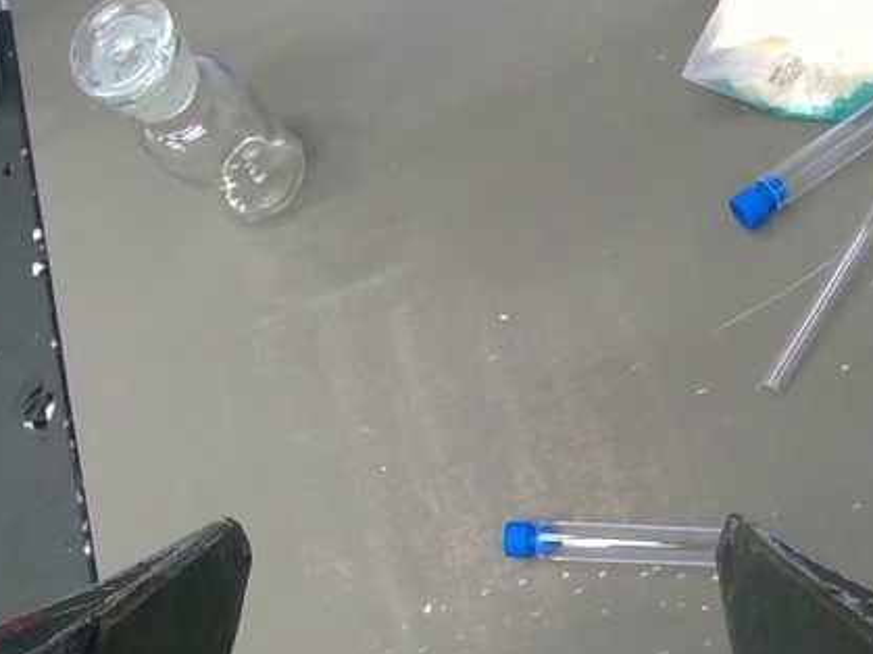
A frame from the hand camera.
lateral delta fingertips to the blue cap @ 763,198
Give it in inches. -> Maybe 3.8 inches to the right.
What's the approach distance from the fingertips to the blue cap @ 763,198? Give it in inches. -> 6.5 inches.
